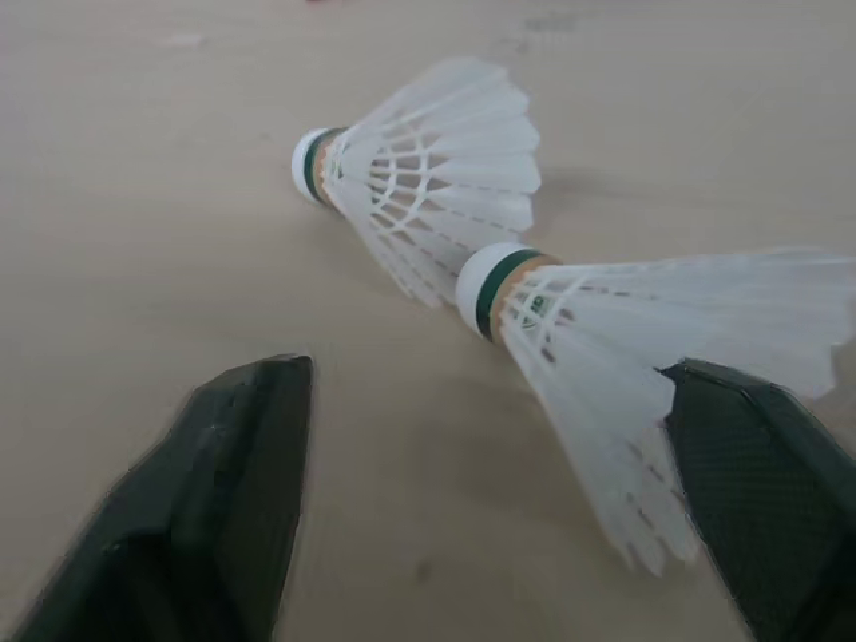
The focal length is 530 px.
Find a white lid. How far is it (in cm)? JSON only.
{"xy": [483, 261], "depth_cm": 12.6}
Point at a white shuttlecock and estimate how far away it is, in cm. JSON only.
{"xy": [435, 177], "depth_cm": 15.1}
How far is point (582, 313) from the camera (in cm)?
10.6
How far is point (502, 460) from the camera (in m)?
0.109
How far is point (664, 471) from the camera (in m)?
0.092
